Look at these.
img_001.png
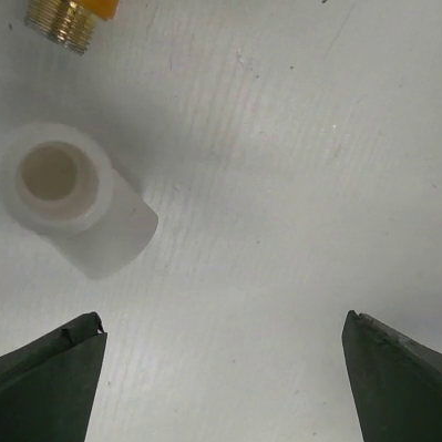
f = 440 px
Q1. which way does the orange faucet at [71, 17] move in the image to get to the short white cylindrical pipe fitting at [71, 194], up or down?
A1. down

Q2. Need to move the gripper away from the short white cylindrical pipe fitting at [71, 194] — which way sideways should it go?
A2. right

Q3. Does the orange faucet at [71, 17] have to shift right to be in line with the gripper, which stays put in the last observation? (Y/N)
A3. Y

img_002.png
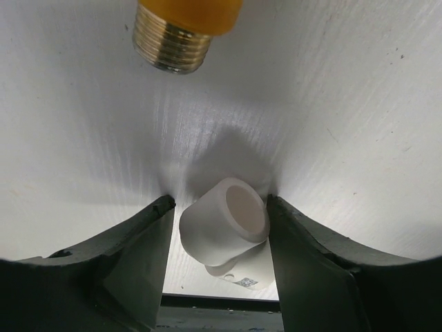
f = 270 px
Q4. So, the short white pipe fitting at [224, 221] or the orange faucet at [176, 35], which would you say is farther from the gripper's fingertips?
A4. orange faucet

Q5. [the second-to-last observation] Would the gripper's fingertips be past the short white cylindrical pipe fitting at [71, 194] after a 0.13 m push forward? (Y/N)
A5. Y

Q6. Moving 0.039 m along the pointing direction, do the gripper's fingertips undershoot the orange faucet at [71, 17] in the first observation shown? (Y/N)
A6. Y

